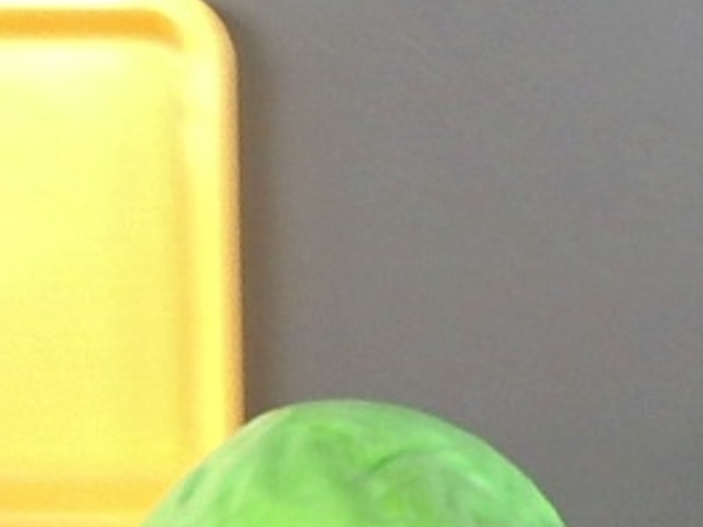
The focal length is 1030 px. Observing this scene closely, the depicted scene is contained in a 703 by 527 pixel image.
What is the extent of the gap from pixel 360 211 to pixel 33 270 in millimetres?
163

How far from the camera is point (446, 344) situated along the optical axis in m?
0.51

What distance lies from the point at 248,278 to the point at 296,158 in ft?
0.21

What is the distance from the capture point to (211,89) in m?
0.48

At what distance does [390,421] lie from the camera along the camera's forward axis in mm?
161

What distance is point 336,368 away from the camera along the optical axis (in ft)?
1.67

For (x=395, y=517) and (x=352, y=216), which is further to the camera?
(x=352, y=216)

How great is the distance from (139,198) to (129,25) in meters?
0.08

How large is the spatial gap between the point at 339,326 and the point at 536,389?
0.10 m

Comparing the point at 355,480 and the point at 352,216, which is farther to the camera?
the point at 352,216

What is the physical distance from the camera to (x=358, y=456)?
14.9 centimetres

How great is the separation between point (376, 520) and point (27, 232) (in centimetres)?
41.1

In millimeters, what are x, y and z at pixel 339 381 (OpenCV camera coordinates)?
(-5, 59, 511)

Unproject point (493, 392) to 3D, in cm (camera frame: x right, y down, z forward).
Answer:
(7.1, 6.4, 50.7)

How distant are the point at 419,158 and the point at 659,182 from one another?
116mm

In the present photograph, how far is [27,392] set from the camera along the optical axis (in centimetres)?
52.0

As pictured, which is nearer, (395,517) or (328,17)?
(395,517)

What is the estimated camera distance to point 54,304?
515mm

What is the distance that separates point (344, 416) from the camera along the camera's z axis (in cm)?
16.0

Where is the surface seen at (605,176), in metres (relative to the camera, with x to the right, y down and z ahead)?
(0.123, -0.042, 0.493)

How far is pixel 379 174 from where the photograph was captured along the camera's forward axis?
49.9 cm
